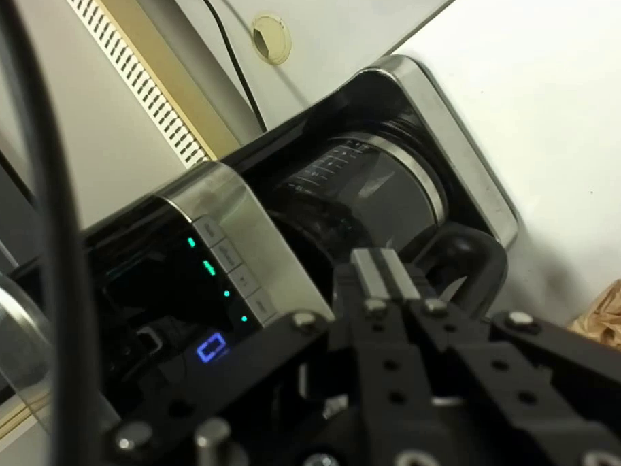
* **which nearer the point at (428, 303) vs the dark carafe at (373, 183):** the point at (428, 303)
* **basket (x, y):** not found
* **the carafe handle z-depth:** 14.5 inches
